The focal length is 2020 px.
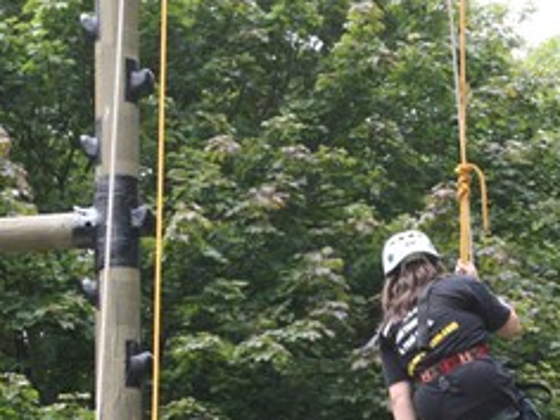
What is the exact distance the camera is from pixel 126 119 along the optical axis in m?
7.10

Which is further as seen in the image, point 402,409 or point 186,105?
point 186,105

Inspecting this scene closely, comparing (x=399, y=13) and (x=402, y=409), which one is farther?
(x=399, y=13)

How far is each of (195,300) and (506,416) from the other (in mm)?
10037

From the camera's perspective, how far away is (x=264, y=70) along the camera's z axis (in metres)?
21.2

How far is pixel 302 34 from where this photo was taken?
21.0 metres

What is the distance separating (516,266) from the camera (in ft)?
62.7

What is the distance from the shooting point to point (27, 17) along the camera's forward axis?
20.0m

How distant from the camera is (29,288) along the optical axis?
1822cm

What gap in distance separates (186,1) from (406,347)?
10859 millimetres

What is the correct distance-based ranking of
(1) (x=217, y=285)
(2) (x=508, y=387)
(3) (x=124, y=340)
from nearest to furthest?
1. (3) (x=124, y=340)
2. (2) (x=508, y=387)
3. (1) (x=217, y=285)

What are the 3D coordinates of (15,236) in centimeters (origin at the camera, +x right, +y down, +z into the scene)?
(-89, 9, 685)

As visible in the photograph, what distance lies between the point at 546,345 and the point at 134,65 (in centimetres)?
1301

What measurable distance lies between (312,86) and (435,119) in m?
1.36

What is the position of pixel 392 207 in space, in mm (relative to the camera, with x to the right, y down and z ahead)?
(1129, -24, 20176)

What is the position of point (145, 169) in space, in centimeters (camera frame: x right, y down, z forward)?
(-130, -39, 1968)

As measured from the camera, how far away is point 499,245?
18.8 meters

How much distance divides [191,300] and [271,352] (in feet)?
4.84

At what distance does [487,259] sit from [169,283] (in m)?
2.94

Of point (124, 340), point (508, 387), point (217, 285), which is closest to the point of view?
point (124, 340)

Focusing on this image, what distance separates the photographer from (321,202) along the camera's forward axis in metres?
19.7

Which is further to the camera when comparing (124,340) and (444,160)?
(444,160)

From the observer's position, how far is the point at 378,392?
60.5 feet
